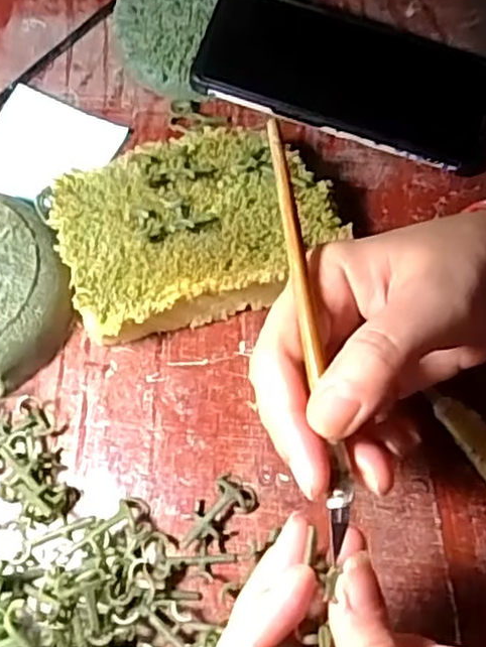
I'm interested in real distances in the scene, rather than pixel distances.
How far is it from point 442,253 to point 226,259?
11.2 cm

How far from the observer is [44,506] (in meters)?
0.303

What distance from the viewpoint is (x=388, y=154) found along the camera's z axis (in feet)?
1.256

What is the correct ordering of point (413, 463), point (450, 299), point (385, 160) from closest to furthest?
point (450, 299) → point (413, 463) → point (385, 160)

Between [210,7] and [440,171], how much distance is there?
0.543ft

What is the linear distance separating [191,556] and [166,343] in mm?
103

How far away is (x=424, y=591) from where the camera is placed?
29.6cm

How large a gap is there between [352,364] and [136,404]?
14.9 centimetres

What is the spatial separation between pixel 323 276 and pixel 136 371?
0.434 ft

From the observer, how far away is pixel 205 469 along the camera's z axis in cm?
32.2

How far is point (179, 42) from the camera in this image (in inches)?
15.71

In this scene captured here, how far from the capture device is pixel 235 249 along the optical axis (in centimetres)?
32.2

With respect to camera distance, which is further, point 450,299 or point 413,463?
point 413,463

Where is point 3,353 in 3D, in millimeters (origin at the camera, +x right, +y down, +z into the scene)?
(-111, 14, 320)

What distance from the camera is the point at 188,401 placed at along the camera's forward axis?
1.099ft

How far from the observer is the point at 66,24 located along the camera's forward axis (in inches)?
17.30

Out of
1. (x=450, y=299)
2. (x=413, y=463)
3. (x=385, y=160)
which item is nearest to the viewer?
(x=450, y=299)

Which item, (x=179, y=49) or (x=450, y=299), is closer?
(x=450, y=299)

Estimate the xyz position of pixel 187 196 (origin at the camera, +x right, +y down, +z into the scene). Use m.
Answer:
(-0.027, -0.062, 0.336)

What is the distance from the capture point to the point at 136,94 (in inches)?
16.26

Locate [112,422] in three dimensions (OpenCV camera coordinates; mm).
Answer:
(-63, 48, 333)

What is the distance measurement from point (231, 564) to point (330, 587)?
100 mm
